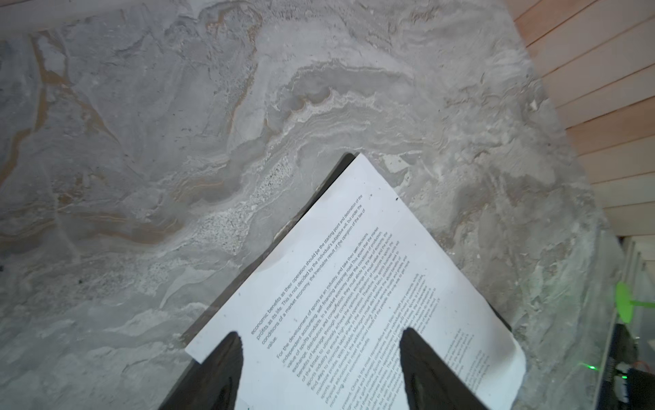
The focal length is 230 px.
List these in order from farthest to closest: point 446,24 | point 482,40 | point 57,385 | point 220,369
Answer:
point 482,40 > point 446,24 > point 57,385 > point 220,369

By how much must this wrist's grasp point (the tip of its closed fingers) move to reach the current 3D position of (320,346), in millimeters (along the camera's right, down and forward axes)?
(1, 54, 96)

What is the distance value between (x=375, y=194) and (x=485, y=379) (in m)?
0.24

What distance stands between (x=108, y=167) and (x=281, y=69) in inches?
6.04

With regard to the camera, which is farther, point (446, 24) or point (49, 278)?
point (446, 24)

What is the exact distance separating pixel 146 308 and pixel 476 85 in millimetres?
459

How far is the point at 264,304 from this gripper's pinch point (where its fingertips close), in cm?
9.5

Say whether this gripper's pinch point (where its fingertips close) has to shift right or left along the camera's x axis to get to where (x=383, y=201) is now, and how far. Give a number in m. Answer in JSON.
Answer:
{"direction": "right", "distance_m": 0.066}

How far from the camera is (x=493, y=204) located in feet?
1.05

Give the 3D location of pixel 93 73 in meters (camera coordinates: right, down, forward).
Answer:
(-0.153, -0.087, 0.154)

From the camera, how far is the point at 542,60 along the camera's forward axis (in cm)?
46.4

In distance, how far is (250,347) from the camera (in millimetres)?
169

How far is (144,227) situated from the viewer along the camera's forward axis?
155mm

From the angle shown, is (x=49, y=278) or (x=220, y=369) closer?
(x=220, y=369)

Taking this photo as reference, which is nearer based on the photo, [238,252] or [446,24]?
[238,252]

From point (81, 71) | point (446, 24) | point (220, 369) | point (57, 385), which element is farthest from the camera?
point (446, 24)

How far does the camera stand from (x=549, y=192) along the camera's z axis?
392 mm

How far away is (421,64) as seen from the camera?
29.6 cm

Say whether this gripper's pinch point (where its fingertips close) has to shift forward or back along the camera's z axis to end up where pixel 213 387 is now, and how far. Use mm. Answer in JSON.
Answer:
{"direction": "back", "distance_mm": 25}

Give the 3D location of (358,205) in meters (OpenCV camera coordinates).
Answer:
(0.037, -0.004, 0.225)

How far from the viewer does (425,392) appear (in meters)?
0.07

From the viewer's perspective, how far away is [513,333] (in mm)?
303

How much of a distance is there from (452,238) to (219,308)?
0.26 meters

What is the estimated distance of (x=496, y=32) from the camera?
387 mm

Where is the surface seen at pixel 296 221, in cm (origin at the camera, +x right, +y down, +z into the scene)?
(-2.1, 0.9, 20.0)

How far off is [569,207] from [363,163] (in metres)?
0.45

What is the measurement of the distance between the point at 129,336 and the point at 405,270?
230mm
